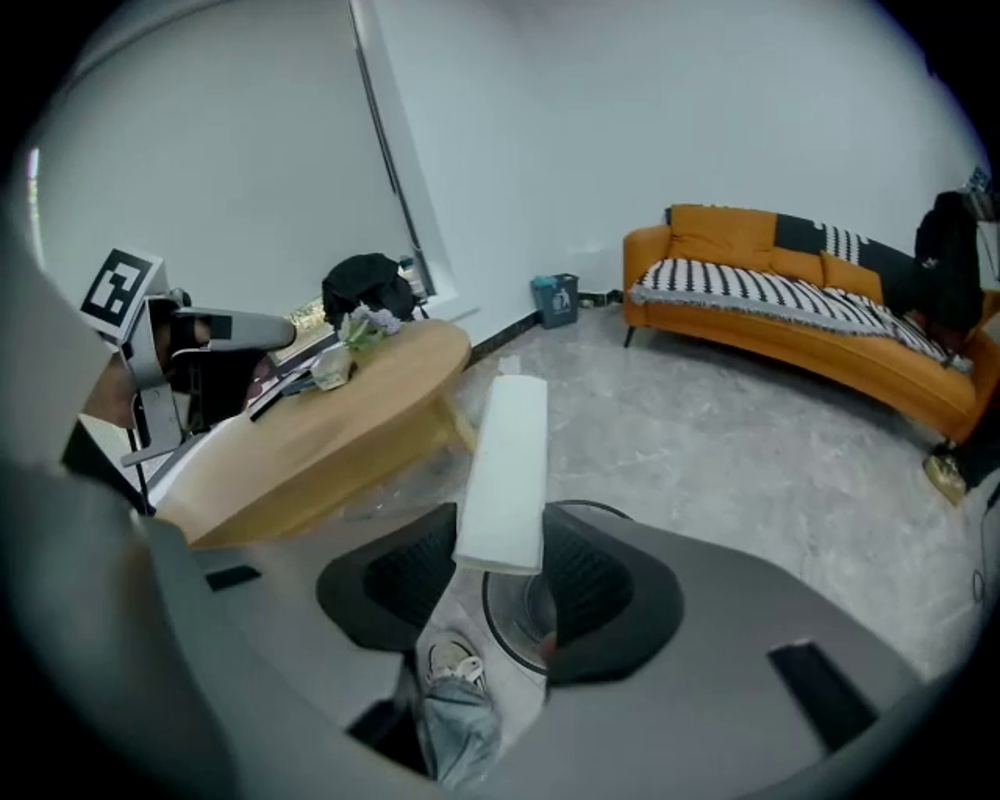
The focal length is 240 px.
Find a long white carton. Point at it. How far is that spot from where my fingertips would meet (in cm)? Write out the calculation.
Where the fingertips would meet: at (486, 508), depth: about 10.7 cm
Long white carton: at (508, 461), depth: about 10.2 cm
Forward = object depth - fingertip depth = 10.2 - 10.7 = -0.5 cm
Right of the fingertips: about 1.0 cm
Down from the fingertips: about -2.5 cm
Distance = sqrt(forward^2 + right^2 + down^2) = sqrt((-0.5)^2 + 1.0^2 + (-2.5)^2) = 2.7 cm
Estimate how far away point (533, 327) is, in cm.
151.0
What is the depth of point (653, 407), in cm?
75.7
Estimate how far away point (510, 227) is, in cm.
112.5
